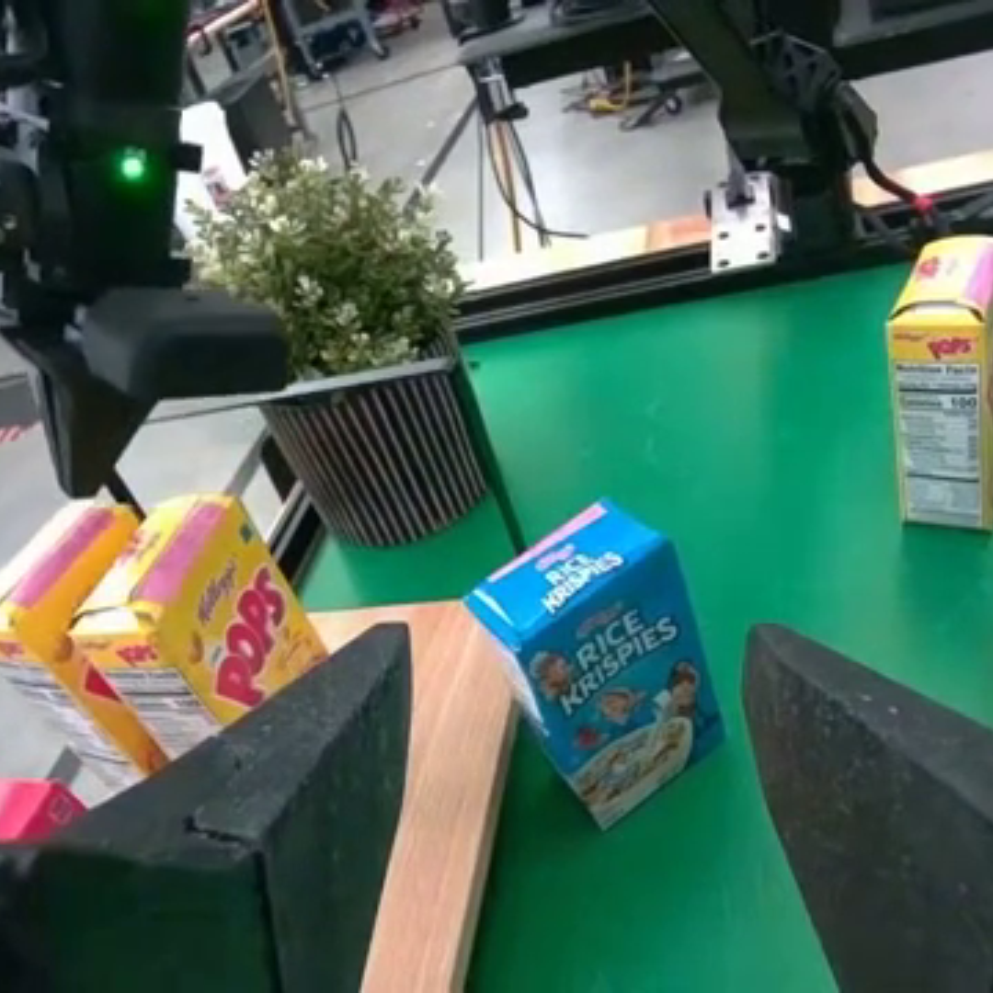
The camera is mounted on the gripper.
**Question:** Moving sideways, through which edge could the yellow box located at (194,630) leave the frame after the shorter trip: left or right?
**Answer:** Left.

**Question:** In a 1x2 grid whose cells are indexed by decreasing x, which cell contains the potted plant, column 0 or column 1?
**Answer:** Column 1.

**Question:** Does hugging the right side of the frame give less or more clearance from the potted plant than hugging the left side?
**Answer:** More.

